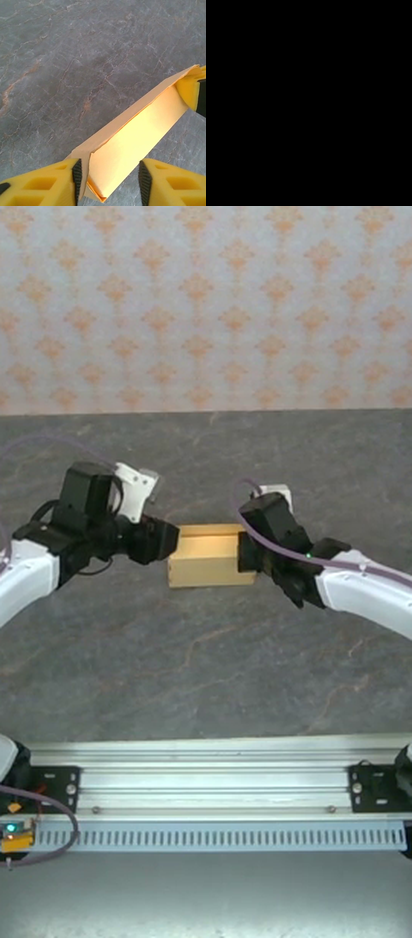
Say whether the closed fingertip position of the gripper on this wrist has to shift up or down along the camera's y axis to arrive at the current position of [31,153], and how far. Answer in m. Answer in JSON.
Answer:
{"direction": "down", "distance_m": 0.030}

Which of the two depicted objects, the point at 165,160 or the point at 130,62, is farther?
the point at 130,62

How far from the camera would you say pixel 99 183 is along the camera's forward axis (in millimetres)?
128

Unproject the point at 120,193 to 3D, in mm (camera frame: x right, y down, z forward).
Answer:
(24, 125, 233)

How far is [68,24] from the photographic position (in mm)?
319

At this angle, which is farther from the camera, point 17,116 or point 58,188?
point 17,116

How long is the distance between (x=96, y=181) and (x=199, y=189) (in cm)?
8.4

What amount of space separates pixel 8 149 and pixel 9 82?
94mm

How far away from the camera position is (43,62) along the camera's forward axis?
272mm

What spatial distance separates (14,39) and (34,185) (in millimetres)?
268

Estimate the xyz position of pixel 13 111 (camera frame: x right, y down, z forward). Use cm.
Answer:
(-12.1, 1.1, 23.1)

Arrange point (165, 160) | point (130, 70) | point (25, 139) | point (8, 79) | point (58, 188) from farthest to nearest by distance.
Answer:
1. point (130, 70)
2. point (165, 160)
3. point (8, 79)
4. point (25, 139)
5. point (58, 188)

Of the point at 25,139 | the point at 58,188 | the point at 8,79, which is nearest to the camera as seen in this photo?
the point at 58,188

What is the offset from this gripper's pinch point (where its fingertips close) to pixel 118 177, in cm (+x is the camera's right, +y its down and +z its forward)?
(0.8, 2.4, 4.0)

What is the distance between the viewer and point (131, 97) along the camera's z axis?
30.0 cm

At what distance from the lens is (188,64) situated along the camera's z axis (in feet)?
1.264

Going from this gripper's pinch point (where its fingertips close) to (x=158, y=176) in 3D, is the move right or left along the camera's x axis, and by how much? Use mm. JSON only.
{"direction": "right", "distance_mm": 19}

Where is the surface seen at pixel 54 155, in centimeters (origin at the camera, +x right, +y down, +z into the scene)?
(-6.4, 7.0, 22.6)

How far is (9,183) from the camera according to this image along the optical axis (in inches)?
2.54

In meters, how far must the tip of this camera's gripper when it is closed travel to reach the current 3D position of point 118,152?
0.049

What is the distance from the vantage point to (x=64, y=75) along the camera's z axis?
0.275m

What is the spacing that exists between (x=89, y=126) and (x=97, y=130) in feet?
0.042

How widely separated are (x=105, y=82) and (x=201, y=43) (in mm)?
316

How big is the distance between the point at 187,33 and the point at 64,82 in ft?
1.173

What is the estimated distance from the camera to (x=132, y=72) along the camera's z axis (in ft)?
1.058

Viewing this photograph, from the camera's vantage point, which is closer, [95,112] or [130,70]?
[95,112]

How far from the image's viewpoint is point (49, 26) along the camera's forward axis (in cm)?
30.2
